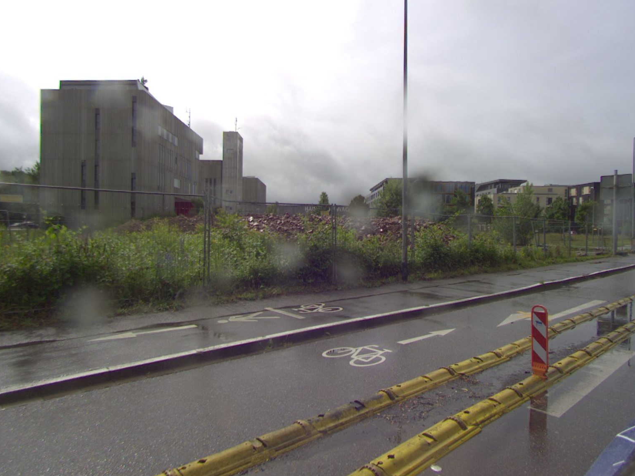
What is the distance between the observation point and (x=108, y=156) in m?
68.4

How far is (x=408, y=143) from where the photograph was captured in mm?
11584

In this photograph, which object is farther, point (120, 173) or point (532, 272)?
point (120, 173)

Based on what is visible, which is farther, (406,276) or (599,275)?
(599,275)

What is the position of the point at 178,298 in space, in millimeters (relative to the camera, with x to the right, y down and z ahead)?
(-2471, 1040, 7247)

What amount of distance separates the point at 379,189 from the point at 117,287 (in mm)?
56182

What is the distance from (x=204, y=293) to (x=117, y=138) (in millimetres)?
70560

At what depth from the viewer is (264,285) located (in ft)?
29.2

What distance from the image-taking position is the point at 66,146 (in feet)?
224

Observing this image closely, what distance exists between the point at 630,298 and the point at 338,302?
6677 millimetres

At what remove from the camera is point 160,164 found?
77317mm

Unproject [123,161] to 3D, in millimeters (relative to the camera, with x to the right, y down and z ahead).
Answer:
(-32953, -12421, 68419)

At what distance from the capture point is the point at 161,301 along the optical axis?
7.28 m

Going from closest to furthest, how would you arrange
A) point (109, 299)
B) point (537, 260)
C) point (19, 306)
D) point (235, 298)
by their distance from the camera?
point (19, 306) < point (109, 299) < point (235, 298) < point (537, 260)

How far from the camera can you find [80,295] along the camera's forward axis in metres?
6.53

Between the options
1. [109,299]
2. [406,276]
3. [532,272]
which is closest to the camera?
[109,299]

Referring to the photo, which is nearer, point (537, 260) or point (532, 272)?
point (532, 272)

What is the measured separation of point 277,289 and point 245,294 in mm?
829

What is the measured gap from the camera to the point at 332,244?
1044cm

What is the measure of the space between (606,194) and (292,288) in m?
26.0

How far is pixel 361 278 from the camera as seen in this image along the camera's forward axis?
423 inches

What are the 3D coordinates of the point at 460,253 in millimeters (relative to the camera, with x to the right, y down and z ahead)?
(4943, 515, 14604)

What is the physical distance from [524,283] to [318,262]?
6061mm
